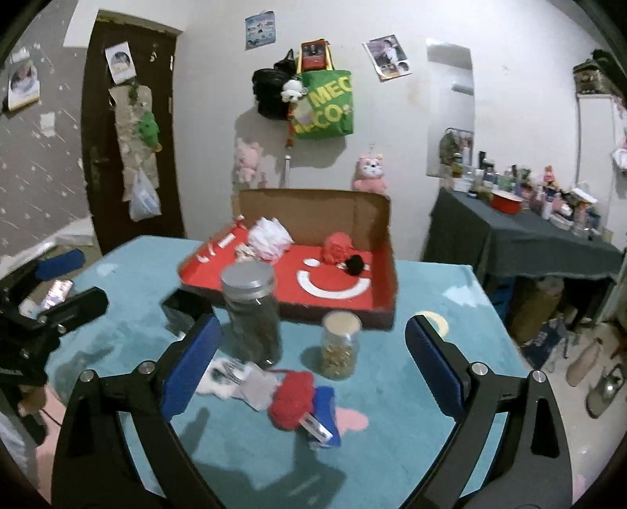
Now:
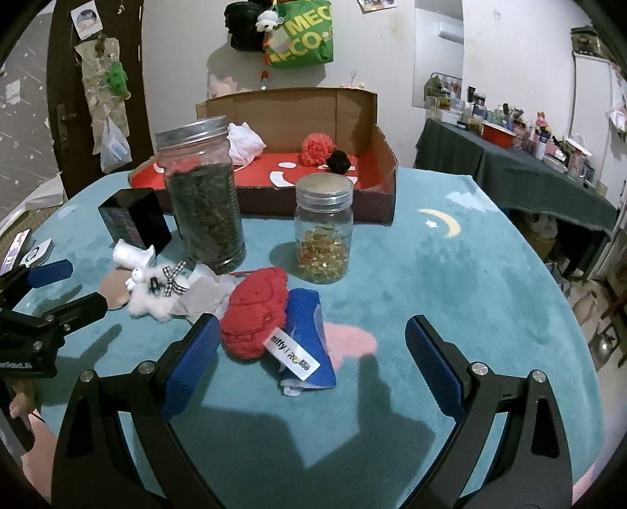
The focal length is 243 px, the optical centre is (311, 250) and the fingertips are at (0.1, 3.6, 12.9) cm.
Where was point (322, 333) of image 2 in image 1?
[334, 415]
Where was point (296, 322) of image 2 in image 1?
[318, 408]
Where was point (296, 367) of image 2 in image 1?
[318, 435]
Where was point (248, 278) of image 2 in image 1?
[288, 380]
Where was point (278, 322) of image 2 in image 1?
[307, 409]
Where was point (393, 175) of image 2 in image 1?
[394, 302]
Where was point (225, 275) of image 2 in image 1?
[270, 371]
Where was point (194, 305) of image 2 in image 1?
[249, 393]
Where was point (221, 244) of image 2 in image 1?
[268, 352]
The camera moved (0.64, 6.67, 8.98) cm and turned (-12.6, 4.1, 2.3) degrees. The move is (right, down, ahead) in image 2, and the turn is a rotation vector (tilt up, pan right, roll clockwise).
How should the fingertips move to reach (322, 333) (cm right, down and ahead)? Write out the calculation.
In image 1: (334, 415)
Lens distortion: too large to triangulate
Depth ≈ 14.4 cm
Right of the camera ≈ 0.7 cm
Down from the camera ≈ 5.2 cm
Offset = (right, down, depth) − fingertips = (0.7, 5.2, 14.4) − (0.1, 3.6, 12.9) = (0.6, 1.6, 1.5) cm
Between the fingers? no
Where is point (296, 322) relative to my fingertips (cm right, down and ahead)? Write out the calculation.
In image 1: (318, 408)
Lens distortion: too large to triangulate
Depth ≈ 14.0 cm
Right of the camera ≈ -0.9 cm
Down from the camera ≈ 4.3 cm
Offset = (right, down, depth) − fingertips = (-0.9, 4.3, 14.0) − (0.1, 3.6, 12.9) = (-1.0, 0.7, 1.1) cm
Between the fingers? maybe
